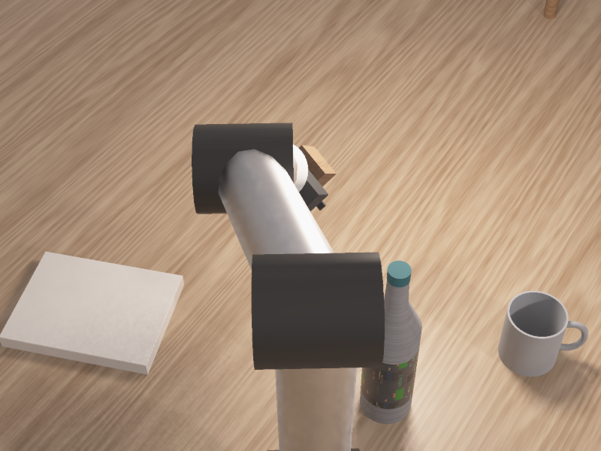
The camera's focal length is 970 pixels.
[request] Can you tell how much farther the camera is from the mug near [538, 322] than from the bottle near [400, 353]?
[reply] approximately 0.7 feet
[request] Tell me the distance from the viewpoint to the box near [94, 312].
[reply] approximately 5.0 feet
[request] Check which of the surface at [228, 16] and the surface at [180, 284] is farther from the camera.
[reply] the surface at [228, 16]
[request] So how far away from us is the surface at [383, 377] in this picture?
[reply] approximately 4.3 feet
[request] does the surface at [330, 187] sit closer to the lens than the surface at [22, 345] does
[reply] no
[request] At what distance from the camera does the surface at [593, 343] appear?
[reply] approximately 4.9 feet
